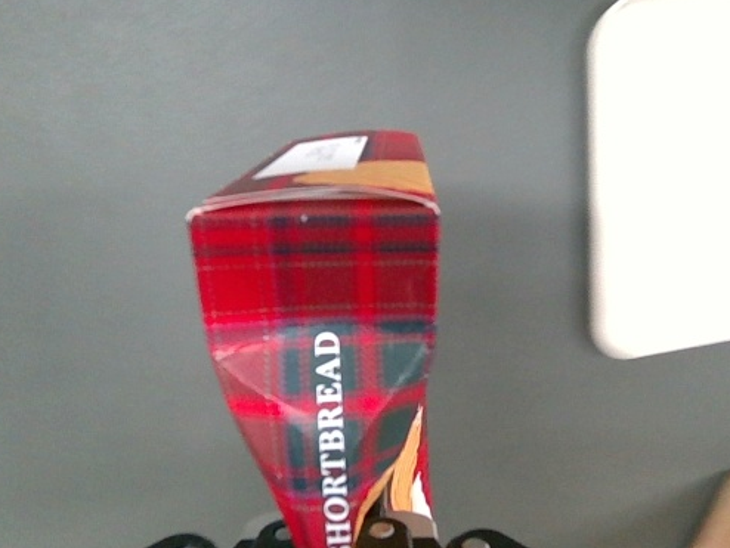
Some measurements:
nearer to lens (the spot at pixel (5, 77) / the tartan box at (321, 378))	the tartan box at (321, 378)
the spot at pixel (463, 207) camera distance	41 centimetres
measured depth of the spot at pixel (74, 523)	44 centimetres
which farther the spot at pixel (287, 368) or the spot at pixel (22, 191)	the spot at pixel (22, 191)
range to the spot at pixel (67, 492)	44 centimetres
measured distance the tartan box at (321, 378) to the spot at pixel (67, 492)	43 centimetres
